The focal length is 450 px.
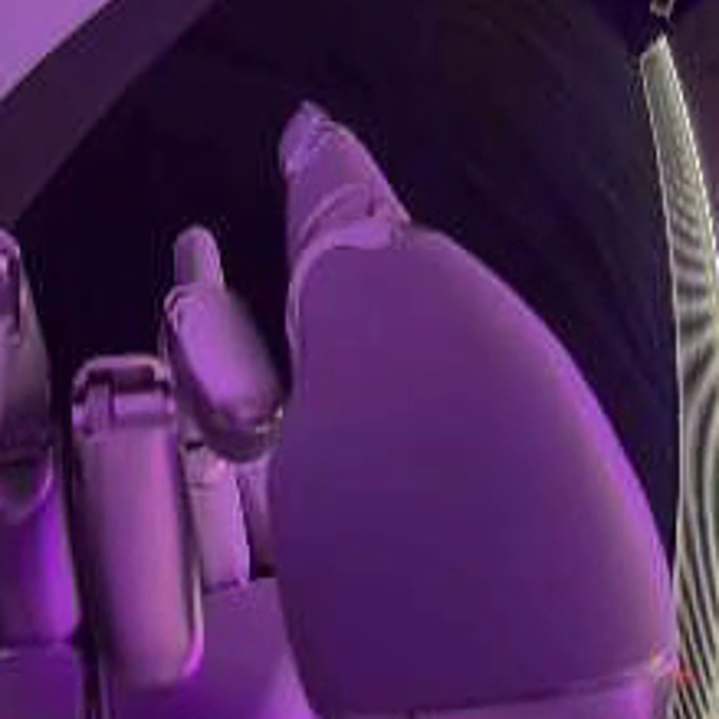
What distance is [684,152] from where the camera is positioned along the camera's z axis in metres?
1.779

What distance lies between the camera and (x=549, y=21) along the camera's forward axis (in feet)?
5.247

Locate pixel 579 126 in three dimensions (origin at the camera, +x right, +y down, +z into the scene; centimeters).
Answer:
(83.5, -67.9, 145.9)

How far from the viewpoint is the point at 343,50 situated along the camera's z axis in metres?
0.934

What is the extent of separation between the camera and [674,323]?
5.011 ft

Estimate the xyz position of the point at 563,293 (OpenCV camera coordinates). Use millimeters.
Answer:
(556, -136, 1138)

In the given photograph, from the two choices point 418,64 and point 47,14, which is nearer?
point 47,14

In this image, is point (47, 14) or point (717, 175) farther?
point (717, 175)

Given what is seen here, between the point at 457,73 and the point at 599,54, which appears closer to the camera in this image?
the point at 457,73

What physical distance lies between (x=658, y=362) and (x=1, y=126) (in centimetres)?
173.4

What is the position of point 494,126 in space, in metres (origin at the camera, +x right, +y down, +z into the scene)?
(0.388, -0.519, 1.154)

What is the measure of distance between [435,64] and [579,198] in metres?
0.600

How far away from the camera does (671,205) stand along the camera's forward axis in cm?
174.7

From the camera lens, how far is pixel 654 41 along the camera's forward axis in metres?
2.232

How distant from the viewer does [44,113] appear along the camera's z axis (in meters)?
0.225

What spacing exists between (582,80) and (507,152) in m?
0.846

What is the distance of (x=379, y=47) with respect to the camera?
39.27 inches

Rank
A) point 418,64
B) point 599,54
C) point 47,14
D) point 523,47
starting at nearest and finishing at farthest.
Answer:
1. point 47,14
2. point 418,64
3. point 523,47
4. point 599,54

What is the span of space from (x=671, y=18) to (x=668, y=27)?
0.057m

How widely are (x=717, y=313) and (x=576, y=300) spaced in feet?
2.656

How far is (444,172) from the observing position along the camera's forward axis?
1.002 m

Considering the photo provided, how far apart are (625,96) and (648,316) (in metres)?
1.083

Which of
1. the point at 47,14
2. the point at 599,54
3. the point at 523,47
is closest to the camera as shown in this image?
the point at 47,14
